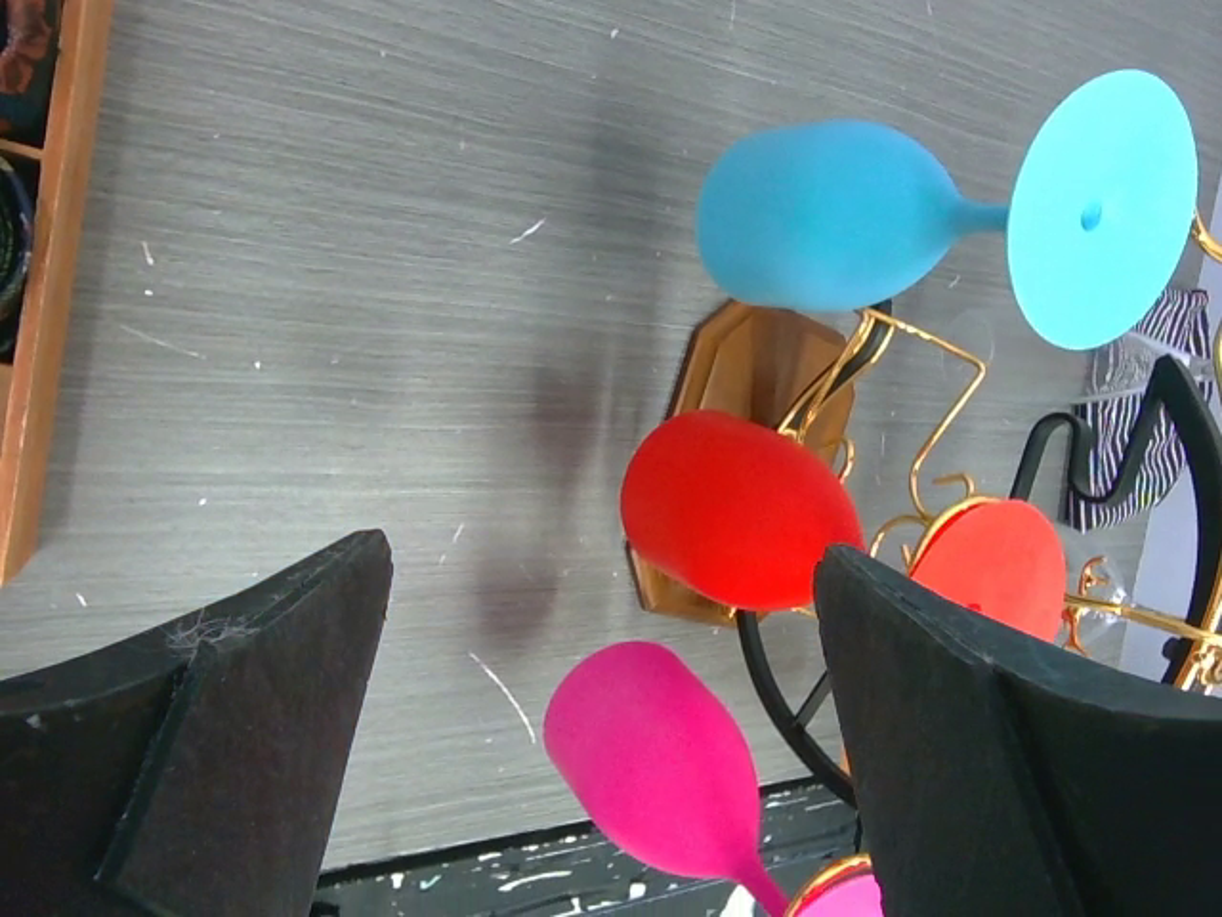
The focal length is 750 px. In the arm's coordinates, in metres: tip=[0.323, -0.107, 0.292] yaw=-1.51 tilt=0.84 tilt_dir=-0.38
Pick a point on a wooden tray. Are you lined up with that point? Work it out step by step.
Wooden tray: at (31, 381)
Where the gripper would land if it went straight down: (378, 424)
Error right in the image ≈ -0.140 m
Error up in the image ≈ 0.026 m
Image right, in the arm's axes = (cos(yaw), sin(yaw)) = (cos(-1.51), sin(-1.51)) = (0.061, -0.998)
Image up, in the arm's axes = (-sin(yaw), cos(yaw)) = (0.998, 0.061)
Move = error right × image right + error up × image up = -0.140 × (0.061, -0.998) + 0.026 × (0.998, 0.061) = (0.017, 0.141) m
New position = tip + move = (0.323, -0.107) + (0.017, 0.141) = (0.340, 0.034) m
Distance to move = √(0.017² + 0.141²) = 0.142 m
Lined up (within 0.02 m)? 0.142 ≥ 0.02, so no
